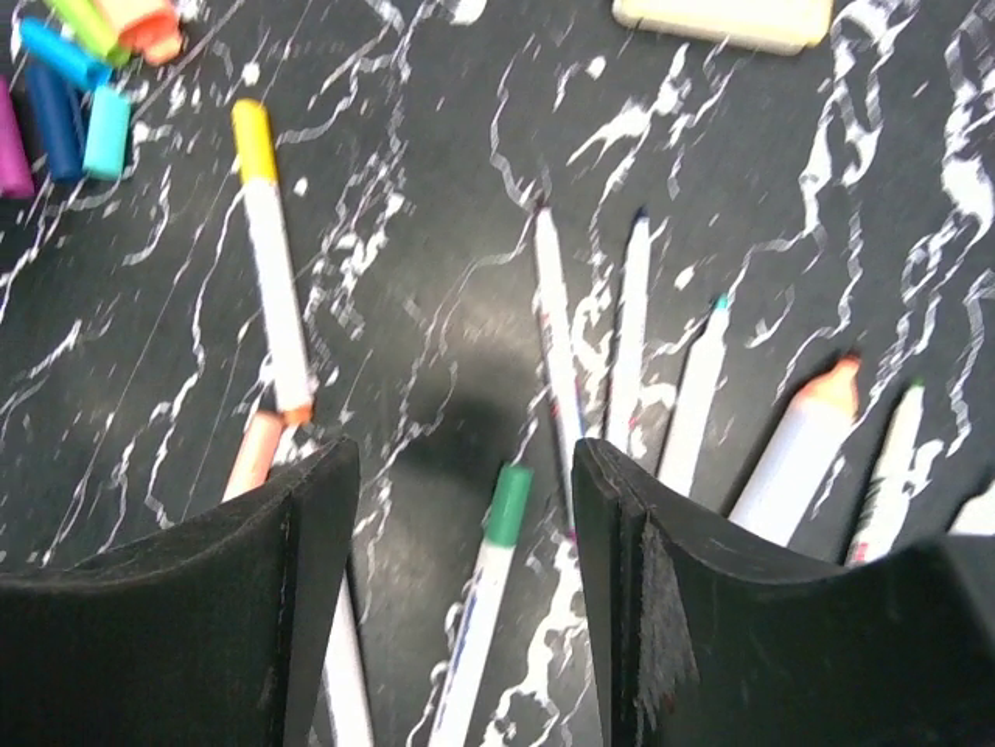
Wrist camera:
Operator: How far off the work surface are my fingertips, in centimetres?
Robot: 9.2 cm
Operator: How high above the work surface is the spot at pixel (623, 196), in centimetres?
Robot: 0.0 cm
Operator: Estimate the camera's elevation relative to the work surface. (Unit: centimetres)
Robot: 24.1 cm
